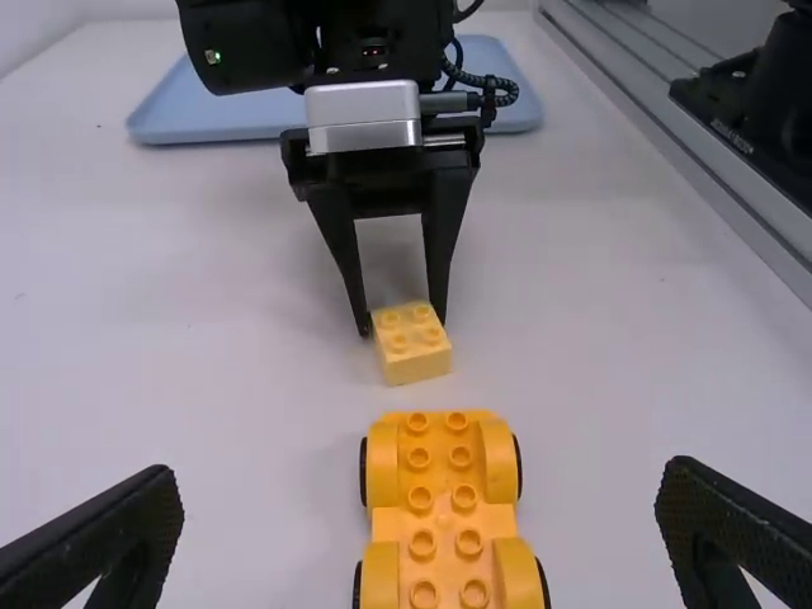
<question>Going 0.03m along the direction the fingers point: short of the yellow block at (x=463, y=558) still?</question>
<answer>yes</answer>
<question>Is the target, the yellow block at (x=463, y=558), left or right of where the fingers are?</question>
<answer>right</answer>
